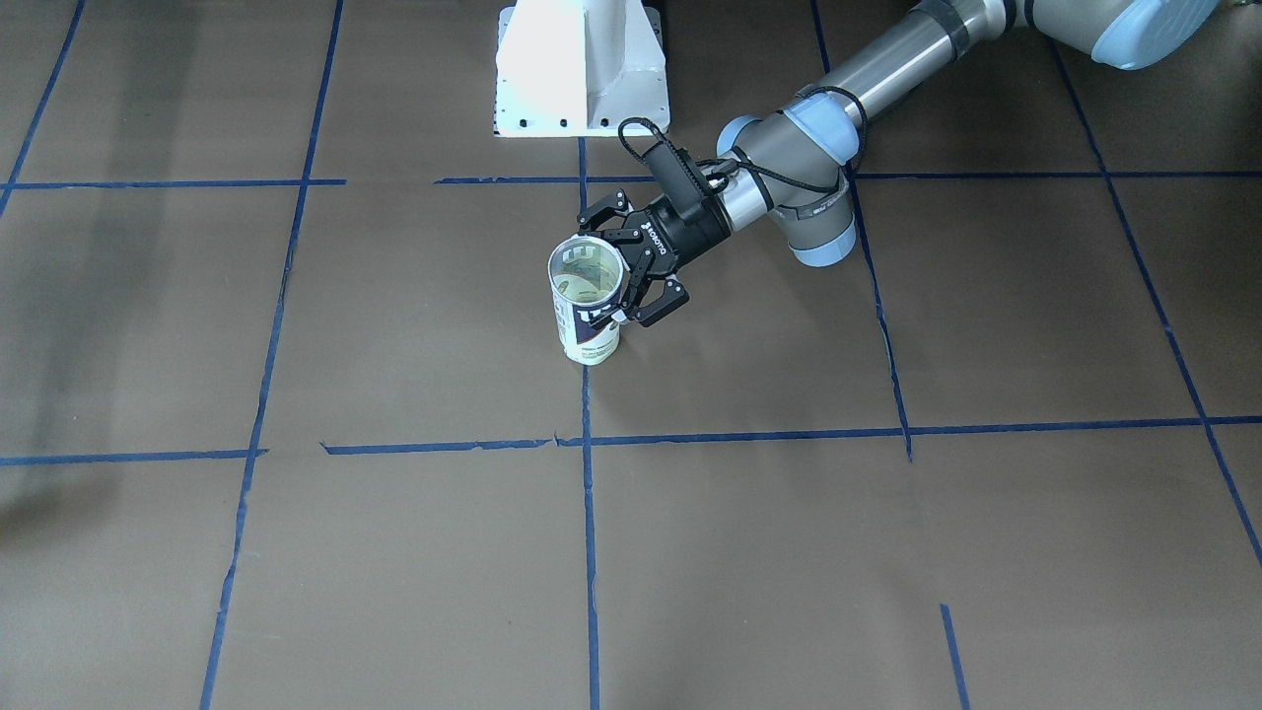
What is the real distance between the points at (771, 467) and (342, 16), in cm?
97.8
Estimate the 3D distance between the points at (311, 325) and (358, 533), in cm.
28.3
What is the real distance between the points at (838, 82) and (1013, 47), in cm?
55.2
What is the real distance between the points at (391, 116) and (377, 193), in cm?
13.9
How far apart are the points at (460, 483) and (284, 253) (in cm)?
41.2
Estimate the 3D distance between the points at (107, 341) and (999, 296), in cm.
117.5
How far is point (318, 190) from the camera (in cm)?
96.6
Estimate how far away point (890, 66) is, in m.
0.798
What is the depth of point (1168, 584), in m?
0.792
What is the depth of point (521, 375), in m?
0.867
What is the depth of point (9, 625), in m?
0.724
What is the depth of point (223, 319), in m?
0.880
